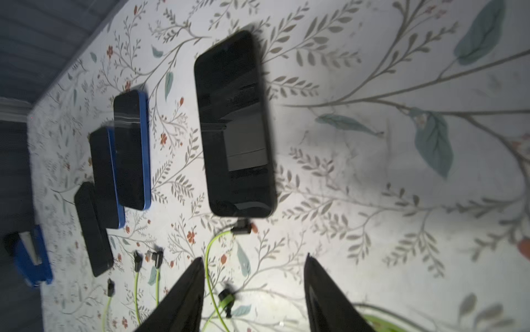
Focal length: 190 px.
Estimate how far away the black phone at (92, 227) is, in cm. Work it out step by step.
Actual span: about 14.8 cm
Edges: (81, 184), (104, 271)
Span in the image = sqrt((104 - 81)^2 + (271 - 184)^2) = 90 px
Distance = focal length * actual span / span in the image = 190 * 14.8 / 90 = 31.2 cm
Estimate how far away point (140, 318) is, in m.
0.267
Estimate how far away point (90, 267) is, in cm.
34.3
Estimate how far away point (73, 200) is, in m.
0.372
